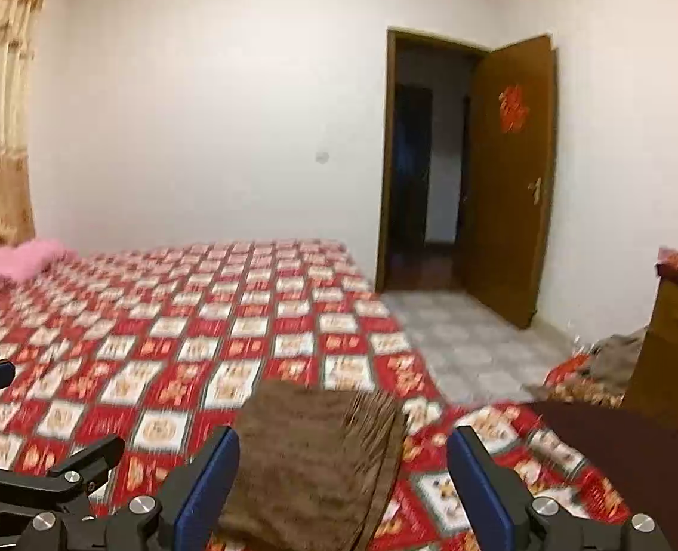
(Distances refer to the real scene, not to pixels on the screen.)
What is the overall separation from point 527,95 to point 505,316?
1.60m

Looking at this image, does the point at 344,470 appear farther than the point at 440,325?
No

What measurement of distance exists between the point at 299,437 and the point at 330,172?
2298 millimetres

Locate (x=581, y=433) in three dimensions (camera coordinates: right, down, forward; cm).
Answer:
(34.8, 21.0, 40.2)

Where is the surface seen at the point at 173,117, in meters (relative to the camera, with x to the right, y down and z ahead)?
(-1.090, -1.105, 2.138)

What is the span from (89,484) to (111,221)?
260.2 cm

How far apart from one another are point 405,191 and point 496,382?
2.96 m

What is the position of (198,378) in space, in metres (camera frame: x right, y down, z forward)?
(-0.241, 0.168, 0.574)

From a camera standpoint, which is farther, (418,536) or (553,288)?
(553,288)

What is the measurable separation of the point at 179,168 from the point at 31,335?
1791 millimetres

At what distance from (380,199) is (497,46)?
67.36 inches

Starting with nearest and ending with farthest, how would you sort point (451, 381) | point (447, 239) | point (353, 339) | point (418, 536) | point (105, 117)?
point (418, 536) → point (353, 339) → point (451, 381) → point (105, 117) → point (447, 239)

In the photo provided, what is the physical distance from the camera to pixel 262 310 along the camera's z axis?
866 mm

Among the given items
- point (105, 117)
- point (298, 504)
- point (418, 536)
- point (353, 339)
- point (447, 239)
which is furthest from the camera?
point (447, 239)

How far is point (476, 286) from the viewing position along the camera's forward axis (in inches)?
112.02

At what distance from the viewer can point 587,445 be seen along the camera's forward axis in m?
0.38

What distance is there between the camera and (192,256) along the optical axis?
1427 millimetres

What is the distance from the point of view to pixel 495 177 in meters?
2.51

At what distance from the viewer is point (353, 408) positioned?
0.44 meters

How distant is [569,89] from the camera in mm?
1747

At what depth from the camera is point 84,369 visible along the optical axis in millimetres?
567

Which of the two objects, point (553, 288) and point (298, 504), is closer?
point (298, 504)

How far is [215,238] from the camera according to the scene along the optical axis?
2.43 metres
